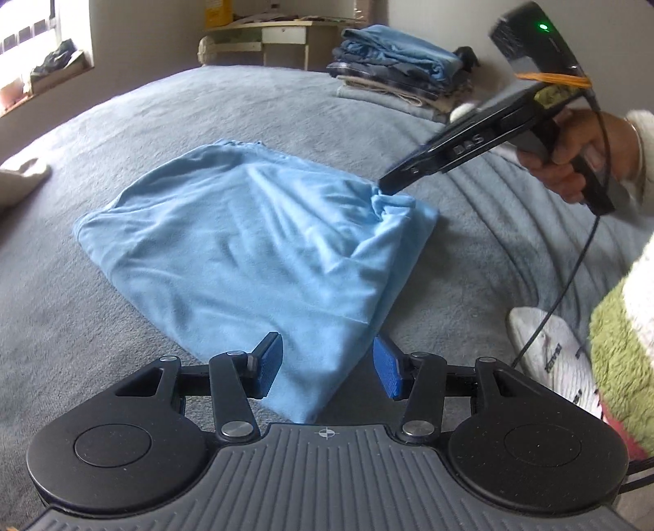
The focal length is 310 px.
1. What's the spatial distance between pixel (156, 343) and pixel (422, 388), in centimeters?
Close to 18 cm.
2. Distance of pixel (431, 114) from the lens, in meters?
The camera is 0.51 m from pixel (431, 114).
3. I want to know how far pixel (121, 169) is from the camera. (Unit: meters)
The depth is 0.36 m.
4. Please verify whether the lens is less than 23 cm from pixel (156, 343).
Yes
